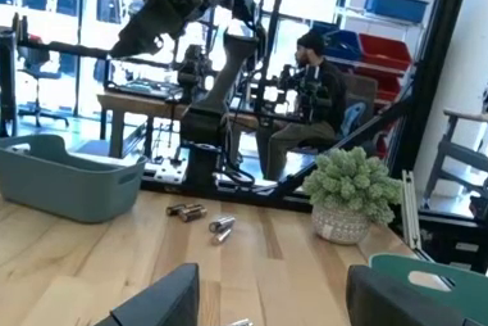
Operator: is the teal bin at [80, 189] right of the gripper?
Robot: No.
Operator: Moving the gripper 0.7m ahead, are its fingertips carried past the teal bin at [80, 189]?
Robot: Yes.
